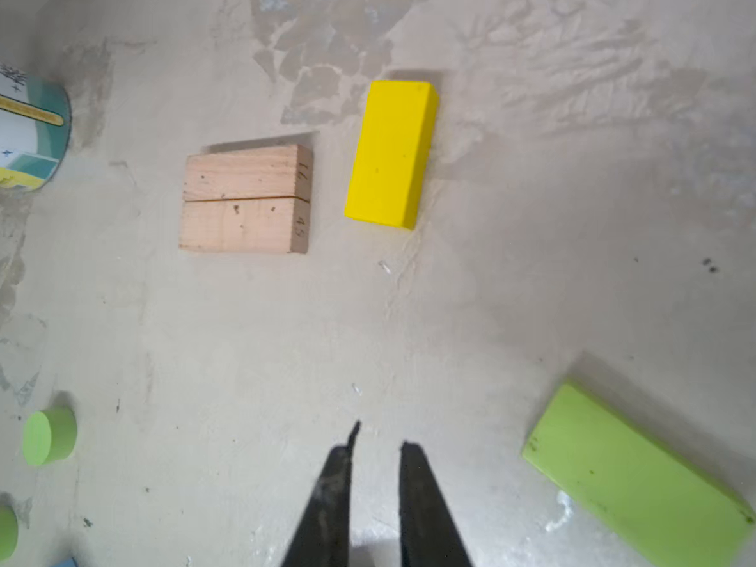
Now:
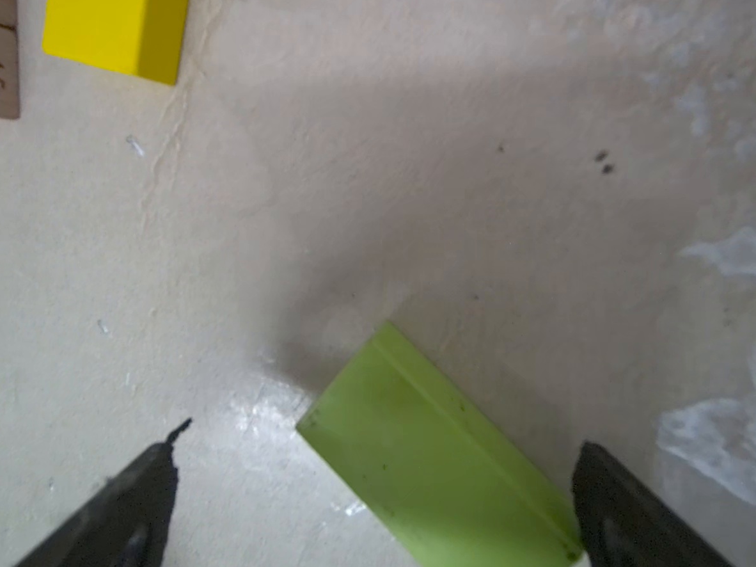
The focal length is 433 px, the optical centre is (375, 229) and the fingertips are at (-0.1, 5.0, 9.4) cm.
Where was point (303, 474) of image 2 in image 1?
[509, 497]
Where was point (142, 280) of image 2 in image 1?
[386, 354]
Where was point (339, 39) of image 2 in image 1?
[520, 199]
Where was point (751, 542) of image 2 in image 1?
out of view
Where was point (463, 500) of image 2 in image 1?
[657, 491]
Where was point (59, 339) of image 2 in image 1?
[323, 398]
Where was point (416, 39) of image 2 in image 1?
[572, 198]
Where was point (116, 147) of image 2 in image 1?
[371, 268]
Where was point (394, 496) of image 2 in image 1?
[604, 494]
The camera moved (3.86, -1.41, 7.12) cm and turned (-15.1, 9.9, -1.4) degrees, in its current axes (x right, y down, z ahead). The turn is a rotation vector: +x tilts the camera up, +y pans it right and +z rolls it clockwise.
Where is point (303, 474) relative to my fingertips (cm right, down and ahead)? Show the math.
Match in image 1: (509, 497)
Lens distortion: small
With the camera's turn undone = (509, 497) rotated by (15.1, -9.9, 1.4) degrees = (416, 354)
Parallax in y = 354 - 474 = -120 px
Pixels from centre = 354 - 229 = 125 px
Depth = (focal length × move down - pixels from centre × move ahead) / parallax = (433 × (-1.41) - 125 × 7.12) / (-120) = (-610.53 - 890) / (-120) = -1500.53 / (-120) = 12.5 cm
Right of the camera ≈ -2.1 cm
Down from the camera ≈ 6.6 cm
From the fingertips = (right, down, depth) - fingertips = (-2.1, 6.6, 12.5) - (-0.1, 5.0, 9.4) = (-2.0, 1.6, 3.1) cm
Between the fingers? no
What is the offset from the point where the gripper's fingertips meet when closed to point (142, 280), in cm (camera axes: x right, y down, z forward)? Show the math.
Match in image 1: (386, 354)
Lens distortion: small
With the camera's turn undone = (386, 354) rotated by (15.1, -9.9, 1.4) degrees = (310, 236)
Parallax in x = 310 - 142 = 168 px
Pixels from centre = 310 - 375 = -65 px
Depth = (focal length × move right - pixels from centre × move ahead) / parallax = (433 × 3.86 - (-65) × 7.12) / 168 = (1671.38 - (-462.8)) / 168 = 2134.18 / 168 = 12.7 cm
Right of the camera = (x - centre x) × depth / focal length = (142 - 375) × 12.7 / 433 = -6.8 cm
Down from the camera = (y - centre y) × depth / focal length = (280 - 229) × 12.7 / 433 = 1.5 cm
From the fingertips = (right, down, depth) - fingertips = (-6.8, 1.5, 12.7) - (-0.1, 5.0, 9.4) = (-6.7, -3.5, 3.3) cm
Between the fingers? no
